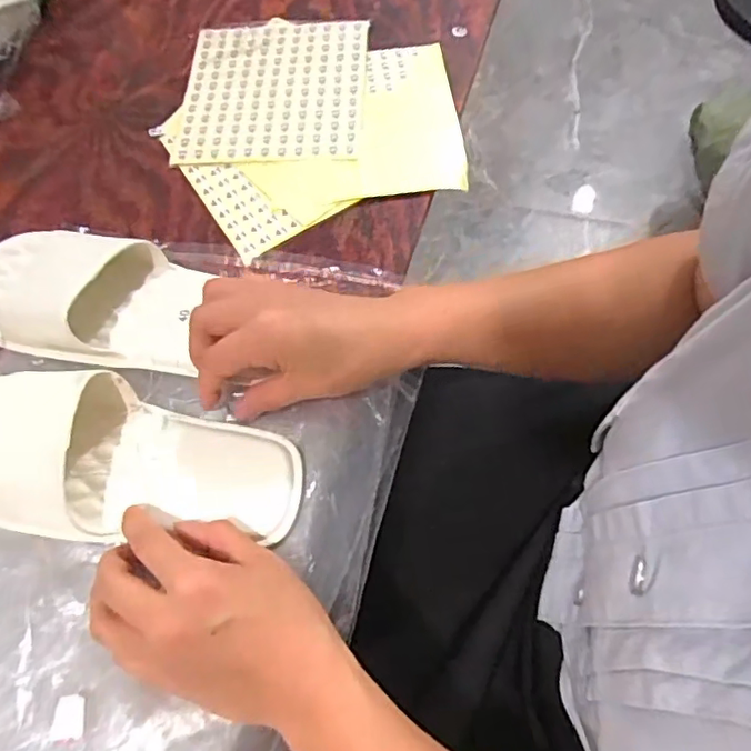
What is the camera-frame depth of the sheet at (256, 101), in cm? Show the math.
Edges: (173, 116), (360, 116)
True span across the view ~ 16.2 cm
Apparent span = 360 - 173 = 187 px
Focal length ~ 630 px
Distance = focal length * true span / apparent span = 630 * 16.2 / 187 = 54.6 cm
